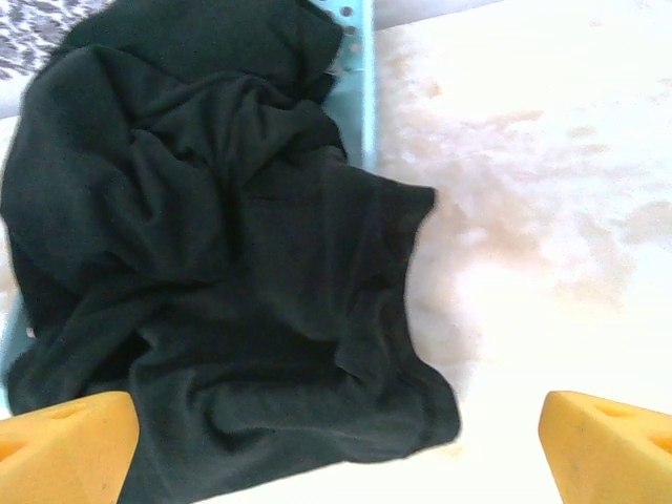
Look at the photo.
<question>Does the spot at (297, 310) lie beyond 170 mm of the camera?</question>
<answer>Yes.</answer>
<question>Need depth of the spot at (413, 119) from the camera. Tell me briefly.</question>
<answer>320 mm, roughly.</answer>
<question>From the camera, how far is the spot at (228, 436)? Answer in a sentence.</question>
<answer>That's 181 mm.</answer>
